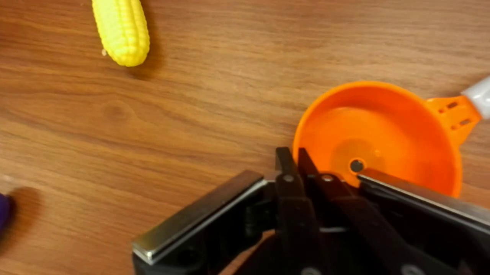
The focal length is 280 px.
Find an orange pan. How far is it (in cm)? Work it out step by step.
Pixel: (369, 126)
Opposite edges: (294, 137), (466, 137)
Span in pixels = 466 − 294 = 172 px
Physical span ≈ 9.9 cm
Distance from the camera = focal length × physical span ÷ span in pixels = 280 × 9.9 ÷ 172 = 16.1 cm
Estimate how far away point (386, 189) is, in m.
0.116
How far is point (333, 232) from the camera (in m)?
0.097
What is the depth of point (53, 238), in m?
0.221
